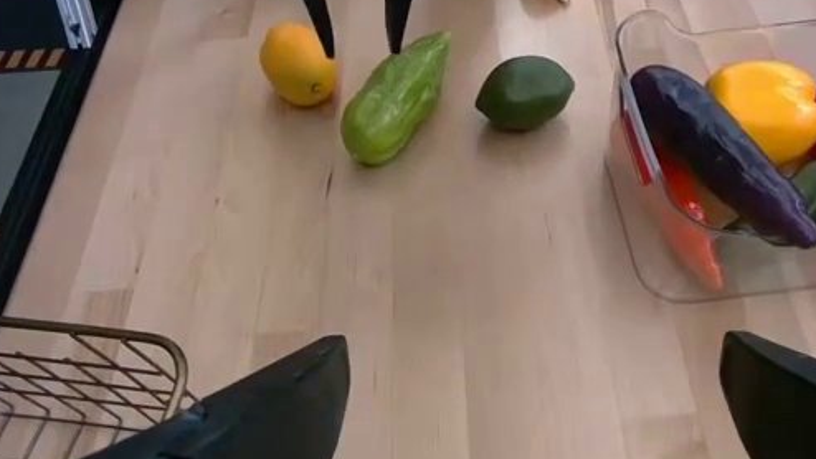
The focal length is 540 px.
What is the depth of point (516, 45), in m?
0.484
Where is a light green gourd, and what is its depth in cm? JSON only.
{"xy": [390, 96], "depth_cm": 40.0}
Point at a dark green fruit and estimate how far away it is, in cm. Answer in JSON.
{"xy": [524, 89], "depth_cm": 39.7}
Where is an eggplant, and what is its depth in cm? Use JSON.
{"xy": [717, 141], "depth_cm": 31.3}
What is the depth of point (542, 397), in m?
0.335
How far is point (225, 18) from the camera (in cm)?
52.2
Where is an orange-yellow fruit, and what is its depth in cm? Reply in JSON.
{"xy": [301, 61], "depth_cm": 42.2}
